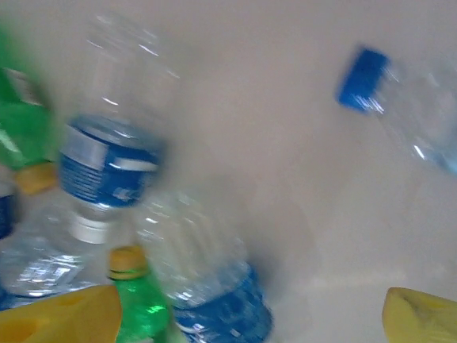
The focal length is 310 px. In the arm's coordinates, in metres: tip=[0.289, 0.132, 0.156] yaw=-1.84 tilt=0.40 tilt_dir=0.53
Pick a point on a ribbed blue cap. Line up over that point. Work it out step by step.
Ribbed blue cap: pixel (363, 77)
Where the gripper would land: (307, 202)
Error right in the picture ≈ 0.031 m
Error up in the picture ≈ 0.077 m
Picture right, in the arm's axes = (cos(yaw), sin(yaw)) = (cos(-1.84), sin(-1.84)) = (-0.266, -0.964)
Picture up, in the arm's axes = (-sin(yaw), cos(yaw)) = (0.964, -0.266)
Move = error right × picture right + error up × picture up = 0.031 × (-0.266, -0.964) + 0.077 × (0.964, -0.266) = (0.066, -0.050) m
Target = tip + move = (0.289, 0.132) + (0.066, -0.050) = (0.355, 0.082) m
Length of the move = √(0.066² + (-0.050)²) = 0.083 m
Already lined up (within 0.02 m)? 0.083 ≥ 0.02, so no
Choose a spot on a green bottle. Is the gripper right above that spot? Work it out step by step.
Green bottle: pixel (23, 117)
Where the gripper would land: (307, 202)
Error right in the picture ≈ -0.215 m
Error up in the picture ≈ 0.061 m
Picture right, in the arm's axes = (cos(yaw), sin(yaw)) = (cos(-1.84), sin(-1.84)) = (-0.266, -0.964)
Picture up, in the arm's axes = (-sin(yaw), cos(yaw)) = (0.964, -0.266)
Move = error right × picture right + error up × picture up = -0.215 × (-0.266, -0.964) + 0.061 × (0.964, -0.266) = (0.116, 0.191) m
Target = tip + move = (0.289, 0.132) + (0.116, 0.191) = (0.405, 0.323) m
Length of the move = √(0.116² + 0.191²) = 0.223 m
Lined up (within 0.02 m)? 0.223 ≥ 0.02, so no
